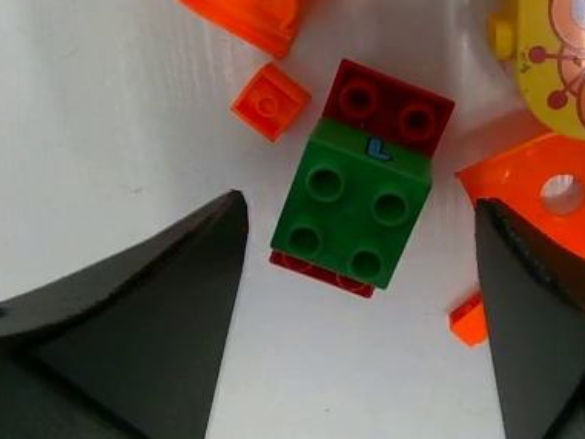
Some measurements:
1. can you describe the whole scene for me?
a green toy brick sits on top of dark red brick pieces on a pale surface, with two dark gripper fingers on either side. around it are some orange plastic pieces, including small bricks and a part with a round hole. a yellow piece with a red design is partly visible in the top right corner.
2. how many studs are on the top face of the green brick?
there are four studs on the green brick.
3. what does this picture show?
it shows a gripper's two dark fingers around green and red toy bricks, with orange and yellow plastic pieces scattered nearby on a pale surface.
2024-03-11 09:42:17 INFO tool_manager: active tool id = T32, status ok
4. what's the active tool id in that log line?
the active tool id is T32.
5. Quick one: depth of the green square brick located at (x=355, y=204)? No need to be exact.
roughly 6 inches
